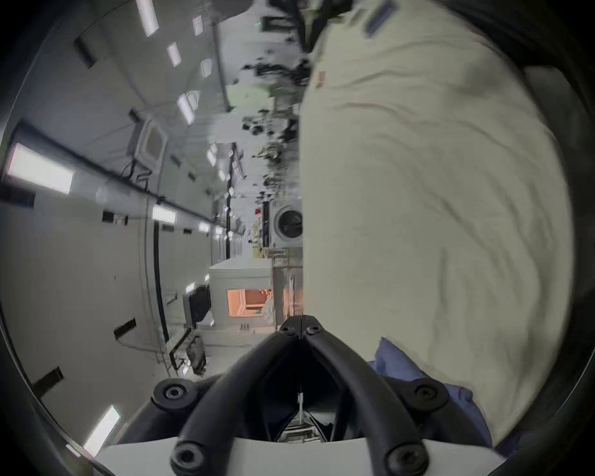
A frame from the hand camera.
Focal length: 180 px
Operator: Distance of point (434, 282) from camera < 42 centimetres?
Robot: yes
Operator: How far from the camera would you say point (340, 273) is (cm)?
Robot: 57.9
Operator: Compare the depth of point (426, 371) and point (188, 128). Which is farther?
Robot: point (188, 128)
